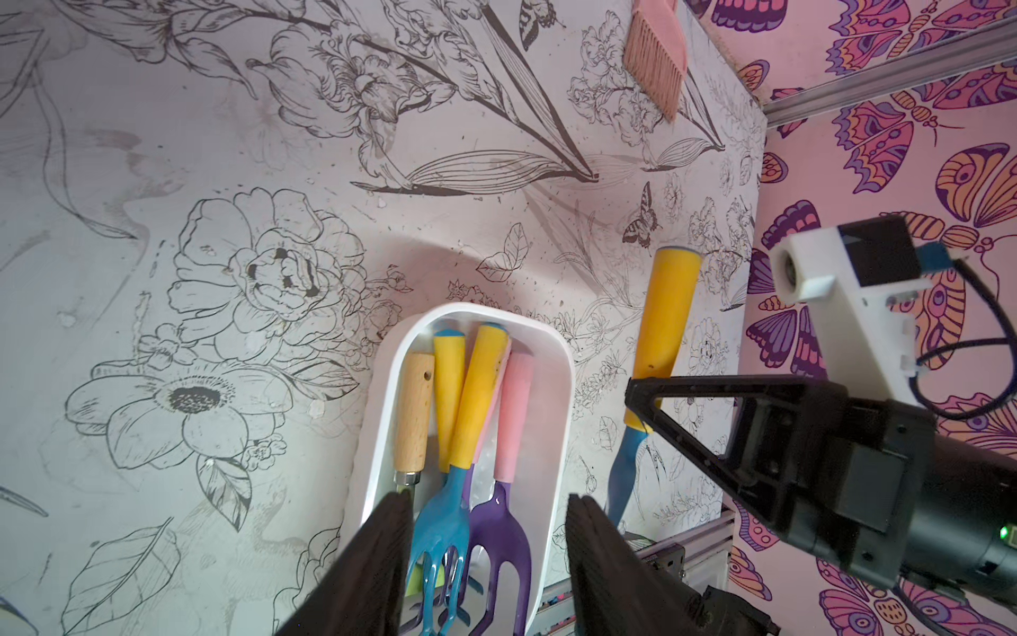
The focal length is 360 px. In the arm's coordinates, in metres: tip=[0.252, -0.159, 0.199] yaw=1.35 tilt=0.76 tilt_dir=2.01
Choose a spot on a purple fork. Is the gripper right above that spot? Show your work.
Purple fork: pixel (501, 529)
Where the gripper would land: (328, 382)
Offset right in the image ≈ 0.121 m
Offset up in the image ≈ -0.123 m
Image right, in the arm's axes = (cos(yaw), sin(yaw)) = (cos(1.35), sin(1.35)) = (0.219, 0.976)
Image up, in the arm's axes = (-sin(yaw), cos(yaw)) = (-0.976, 0.219)
Move = offset right · image right + offset up · image up = 0.121 · (0.219, 0.976) + (-0.123) · (-0.976, 0.219) = (0.147, 0.091) m
Goal = tip + move = (0.252, -0.159) + (0.147, 0.091) = (0.399, -0.068) m
Length of the move = √(0.147² + 0.091²) = 0.173 m
Lined up (within 0.02 m)? 0.173 ≥ 0.02, so no
